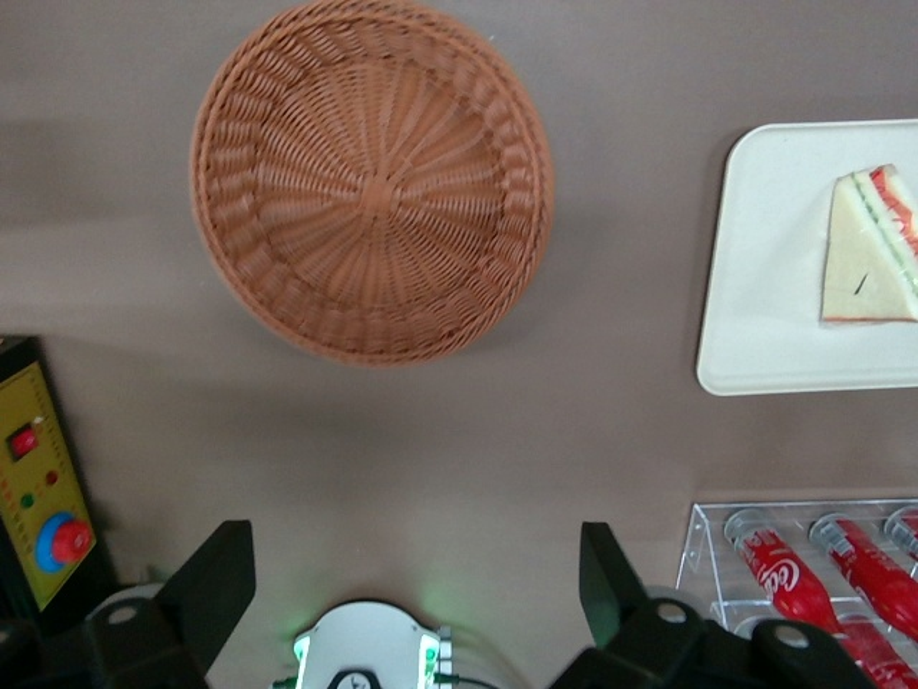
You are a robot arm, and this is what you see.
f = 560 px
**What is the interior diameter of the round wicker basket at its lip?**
10.8 inches.

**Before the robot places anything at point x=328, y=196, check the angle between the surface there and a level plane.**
0 degrees.

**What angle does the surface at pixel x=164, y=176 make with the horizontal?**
0 degrees.

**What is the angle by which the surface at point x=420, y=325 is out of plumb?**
40 degrees.

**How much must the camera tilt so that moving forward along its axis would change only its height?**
23 degrees.

